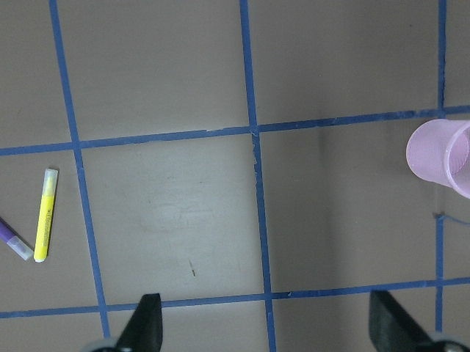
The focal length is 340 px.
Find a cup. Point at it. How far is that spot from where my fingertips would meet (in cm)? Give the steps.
Where the fingertips would meet: at (263, 299), depth ≈ 16.0 cm
Cup: at (440, 157), depth ≈ 35.8 cm
Forward = object depth - fingertip depth = 35.8 - 16.0 = 19.8 cm
Right of the fingertips ≈ 20.2 cm
Down from the fingertips ≈ -7.9 cm
Total distance = √(forward² + right² + down²) = √(19.8² + 20.2² + (-7.9)²) = 29.4 cm
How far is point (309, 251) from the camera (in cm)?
47.3
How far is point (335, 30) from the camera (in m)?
0.43
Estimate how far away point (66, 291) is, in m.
0.50
